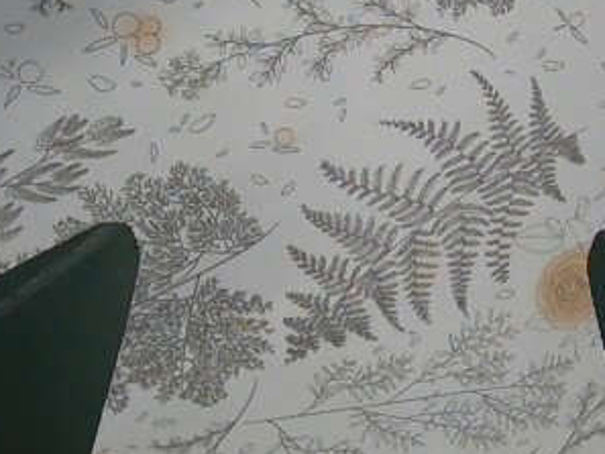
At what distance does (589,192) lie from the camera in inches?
13.91

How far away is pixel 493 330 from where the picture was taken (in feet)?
1.210

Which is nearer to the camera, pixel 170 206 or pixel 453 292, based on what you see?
pixel 170 206

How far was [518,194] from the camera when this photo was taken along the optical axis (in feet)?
1.132

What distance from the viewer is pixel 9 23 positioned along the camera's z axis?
274mm

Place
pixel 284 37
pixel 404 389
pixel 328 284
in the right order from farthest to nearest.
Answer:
pixel 404 389
pixel 328 284
pixel 284 37

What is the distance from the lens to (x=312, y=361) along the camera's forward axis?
1.155 ft

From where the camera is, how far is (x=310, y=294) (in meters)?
0.340

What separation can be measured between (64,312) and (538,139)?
10.26 inches

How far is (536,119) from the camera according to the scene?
1.092 feet

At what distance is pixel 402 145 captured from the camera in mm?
323

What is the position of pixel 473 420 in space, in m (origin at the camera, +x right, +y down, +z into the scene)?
(0.082, 0.091, 0.385)

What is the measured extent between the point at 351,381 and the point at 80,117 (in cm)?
16.3

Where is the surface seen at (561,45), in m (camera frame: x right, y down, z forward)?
(0.109, -0.076, 0.323)

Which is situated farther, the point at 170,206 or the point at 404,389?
the point at 404,389

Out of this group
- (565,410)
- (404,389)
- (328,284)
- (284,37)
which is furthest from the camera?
(565,410)

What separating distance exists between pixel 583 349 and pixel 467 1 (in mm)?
183

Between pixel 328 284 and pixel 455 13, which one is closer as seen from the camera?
pixel 455 13

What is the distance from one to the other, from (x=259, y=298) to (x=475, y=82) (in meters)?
0.125

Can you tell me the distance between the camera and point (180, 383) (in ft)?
1.119

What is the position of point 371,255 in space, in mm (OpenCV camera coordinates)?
(30, 12, 339)

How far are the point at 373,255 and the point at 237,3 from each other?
0.393ft

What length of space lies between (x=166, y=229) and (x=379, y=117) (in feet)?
0.310
